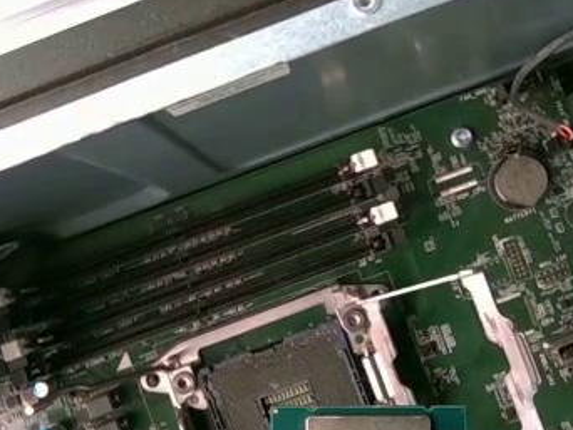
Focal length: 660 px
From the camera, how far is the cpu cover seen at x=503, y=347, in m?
about 0.251 m
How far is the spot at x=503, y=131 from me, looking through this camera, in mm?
about 256 mm
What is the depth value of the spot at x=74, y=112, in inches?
about 4.6 in
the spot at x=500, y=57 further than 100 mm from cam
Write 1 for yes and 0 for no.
1
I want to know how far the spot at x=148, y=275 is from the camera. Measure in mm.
about 264 mm
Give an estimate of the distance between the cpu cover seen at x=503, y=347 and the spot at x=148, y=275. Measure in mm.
about 142 mm
